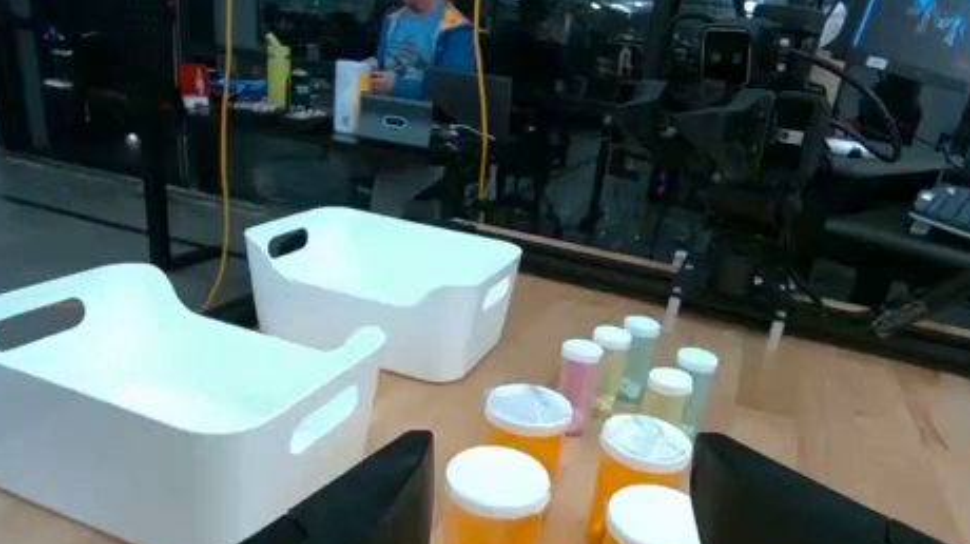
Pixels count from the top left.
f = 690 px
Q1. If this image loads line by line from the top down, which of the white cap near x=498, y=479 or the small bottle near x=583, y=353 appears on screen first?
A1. the small bottle

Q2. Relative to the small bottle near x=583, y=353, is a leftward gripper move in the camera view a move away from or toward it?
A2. away from

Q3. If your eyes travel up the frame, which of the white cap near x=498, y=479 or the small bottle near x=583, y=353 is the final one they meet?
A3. the small bottle

